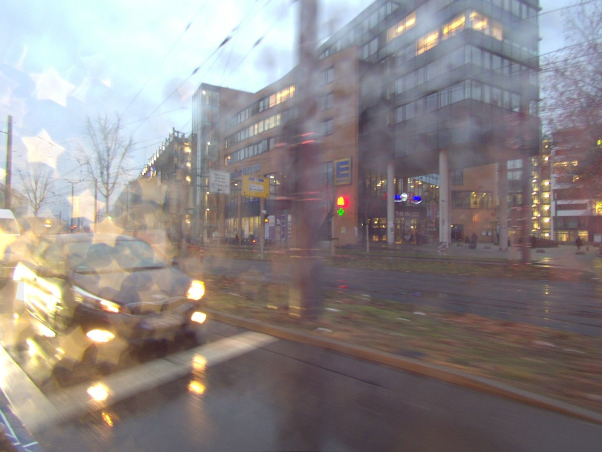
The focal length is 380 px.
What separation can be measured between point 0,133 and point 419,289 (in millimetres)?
30348

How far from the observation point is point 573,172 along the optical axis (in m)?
33.8

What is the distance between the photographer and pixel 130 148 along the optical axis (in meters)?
13.4

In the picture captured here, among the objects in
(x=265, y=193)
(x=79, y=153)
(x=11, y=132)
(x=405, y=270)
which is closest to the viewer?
(x=79, y=153)

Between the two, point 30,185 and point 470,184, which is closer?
point 30,185

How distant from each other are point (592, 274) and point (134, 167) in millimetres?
18772

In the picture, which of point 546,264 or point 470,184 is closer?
point 546,264

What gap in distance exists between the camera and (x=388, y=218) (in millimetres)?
43486

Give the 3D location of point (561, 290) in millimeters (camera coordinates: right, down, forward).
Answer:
(7453, 1805, 10803)

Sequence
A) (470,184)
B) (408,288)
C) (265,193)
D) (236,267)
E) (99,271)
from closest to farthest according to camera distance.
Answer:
(99,271)
(408,288)
(236,267)
(265,193)
(470,184)

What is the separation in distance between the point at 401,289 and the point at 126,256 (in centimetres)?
776

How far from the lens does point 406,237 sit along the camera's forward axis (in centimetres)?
4763

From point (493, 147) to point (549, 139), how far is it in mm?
8283

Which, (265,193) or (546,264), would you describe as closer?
(546,264)

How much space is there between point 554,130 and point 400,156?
16.5 metres

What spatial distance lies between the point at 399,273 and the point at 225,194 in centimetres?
2358

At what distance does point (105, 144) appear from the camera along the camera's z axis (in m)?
13.7

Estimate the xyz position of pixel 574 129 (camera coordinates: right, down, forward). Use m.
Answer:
(17.94, -6.17, 24.75)

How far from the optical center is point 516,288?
37.8ft

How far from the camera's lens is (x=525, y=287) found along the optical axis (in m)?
12.1

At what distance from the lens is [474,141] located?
34470 millimetres

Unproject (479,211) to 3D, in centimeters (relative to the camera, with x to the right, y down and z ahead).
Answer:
(3283, -261, 6944)

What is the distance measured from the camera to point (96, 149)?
13.1 meters
